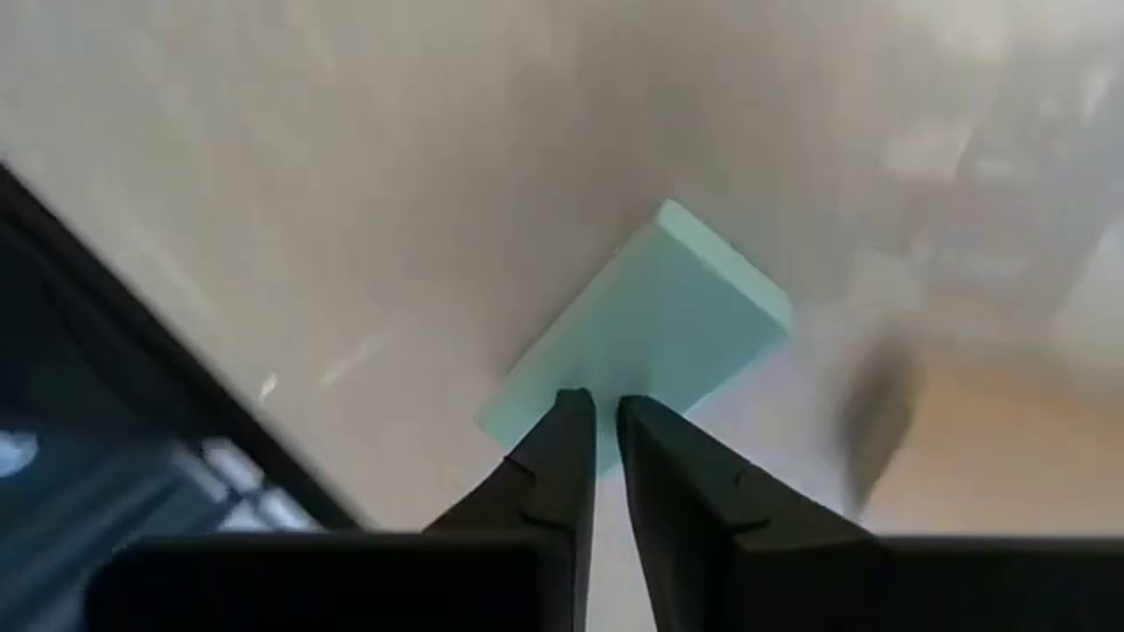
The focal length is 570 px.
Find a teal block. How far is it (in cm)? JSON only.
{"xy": [680, 313], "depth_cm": 9.8}
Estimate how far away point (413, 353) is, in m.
0.132
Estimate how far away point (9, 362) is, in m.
0.174
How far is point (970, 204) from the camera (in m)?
0.087
